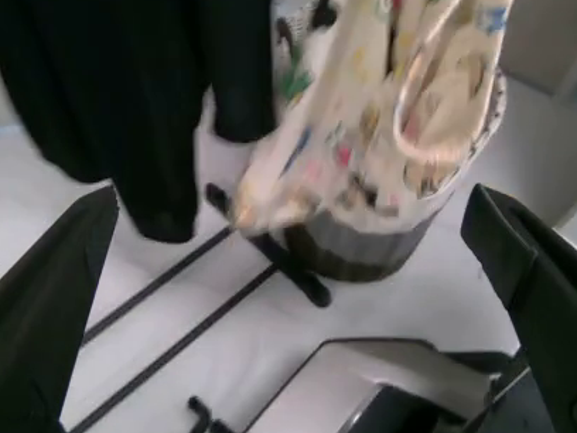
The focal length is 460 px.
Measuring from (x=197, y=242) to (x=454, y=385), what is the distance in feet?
2.011

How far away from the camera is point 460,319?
994mm

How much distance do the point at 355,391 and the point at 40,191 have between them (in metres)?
0.897

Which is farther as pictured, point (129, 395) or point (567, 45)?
point (567, 45)

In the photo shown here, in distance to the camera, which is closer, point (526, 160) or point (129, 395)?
point (129, 395)

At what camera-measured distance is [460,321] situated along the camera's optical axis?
992 mm

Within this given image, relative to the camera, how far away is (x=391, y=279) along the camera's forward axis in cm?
103.5

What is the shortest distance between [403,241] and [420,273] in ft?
0.838

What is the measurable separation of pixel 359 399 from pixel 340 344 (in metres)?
0.081

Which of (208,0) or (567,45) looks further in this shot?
(567,45)

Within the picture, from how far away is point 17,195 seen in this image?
1.091m

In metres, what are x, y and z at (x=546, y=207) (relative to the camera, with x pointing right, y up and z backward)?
(0.631, 0.023, -1.180)

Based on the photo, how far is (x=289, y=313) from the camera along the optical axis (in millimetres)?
969

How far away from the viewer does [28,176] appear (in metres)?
1.129

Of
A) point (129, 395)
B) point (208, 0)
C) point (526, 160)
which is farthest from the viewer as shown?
point (526, 160)

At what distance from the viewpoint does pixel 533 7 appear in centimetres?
131.5

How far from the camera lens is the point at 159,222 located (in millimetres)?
625

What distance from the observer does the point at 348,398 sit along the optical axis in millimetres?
630

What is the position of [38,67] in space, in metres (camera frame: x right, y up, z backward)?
(-0.256, 0.153, -0.454)

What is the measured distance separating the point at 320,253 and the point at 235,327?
0.762 ft

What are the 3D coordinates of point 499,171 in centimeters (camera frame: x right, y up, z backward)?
(54.2, 11.5, -123.0)

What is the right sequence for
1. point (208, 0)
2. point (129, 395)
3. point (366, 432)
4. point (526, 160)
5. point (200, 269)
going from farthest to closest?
point (526, 160) > point (200, 269) > point (129, 395) > point (366, 432) > point (208, 0)

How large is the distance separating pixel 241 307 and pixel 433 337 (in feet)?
1.305
